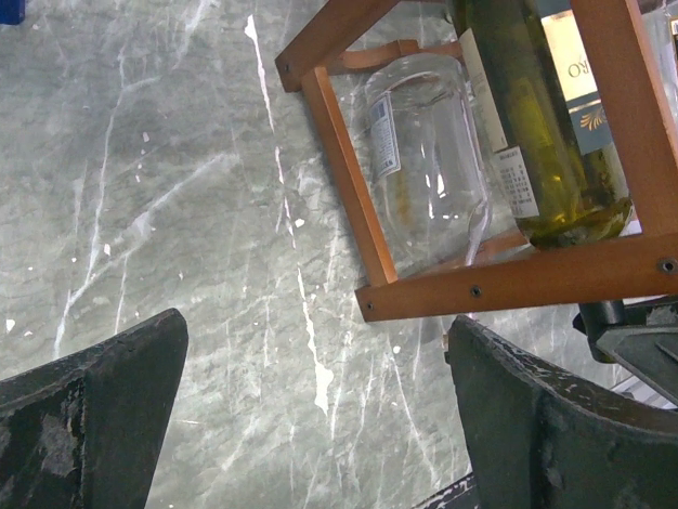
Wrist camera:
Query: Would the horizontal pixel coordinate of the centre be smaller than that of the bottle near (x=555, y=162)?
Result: yes
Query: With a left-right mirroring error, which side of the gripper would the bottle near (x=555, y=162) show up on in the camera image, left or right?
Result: left
